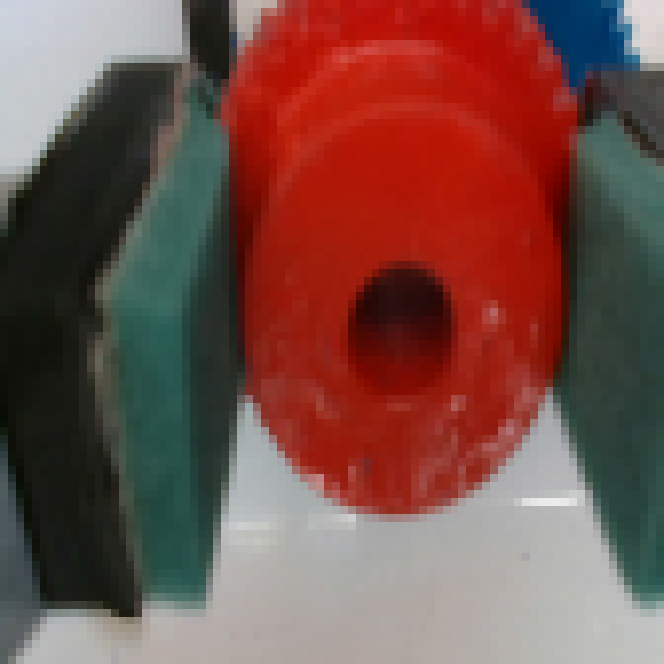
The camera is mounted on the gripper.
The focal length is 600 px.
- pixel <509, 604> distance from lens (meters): 0.327
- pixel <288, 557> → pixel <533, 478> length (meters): 0.141
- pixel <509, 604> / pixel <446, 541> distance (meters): 0.062
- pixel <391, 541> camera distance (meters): 0.316
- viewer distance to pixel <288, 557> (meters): 0.319
